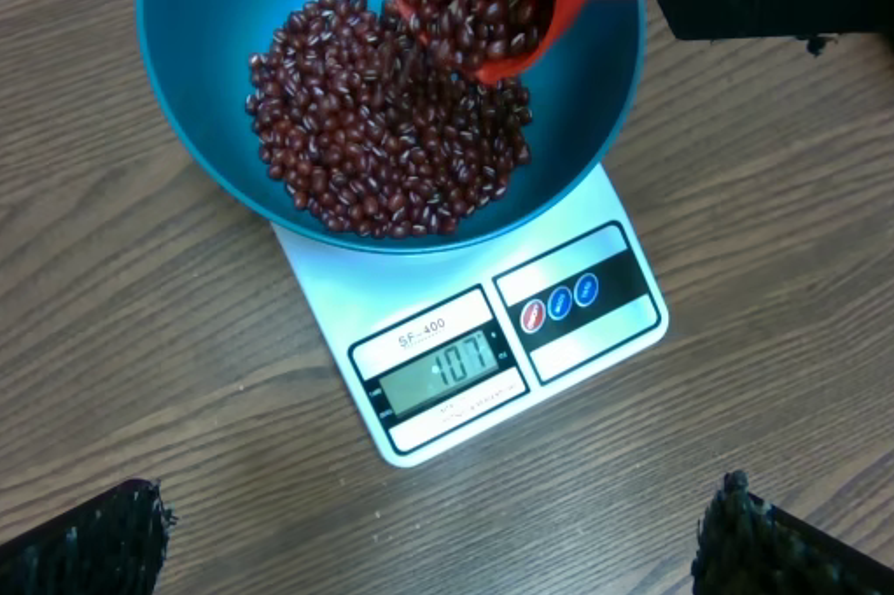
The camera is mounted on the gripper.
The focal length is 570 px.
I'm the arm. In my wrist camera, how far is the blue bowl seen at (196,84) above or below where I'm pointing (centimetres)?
5.7 centimeters up

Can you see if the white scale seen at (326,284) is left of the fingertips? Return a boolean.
true

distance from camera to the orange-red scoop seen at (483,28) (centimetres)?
15.6 centimeters

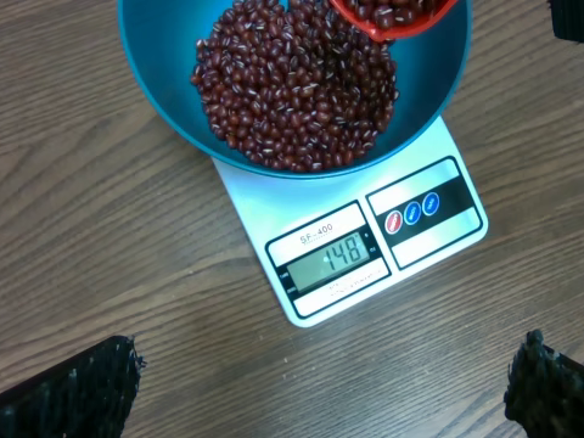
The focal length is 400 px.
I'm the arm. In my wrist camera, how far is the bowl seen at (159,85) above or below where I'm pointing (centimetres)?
4.7 centimeters up

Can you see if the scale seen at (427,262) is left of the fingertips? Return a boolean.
false

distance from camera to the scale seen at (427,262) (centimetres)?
26.8 centimeters

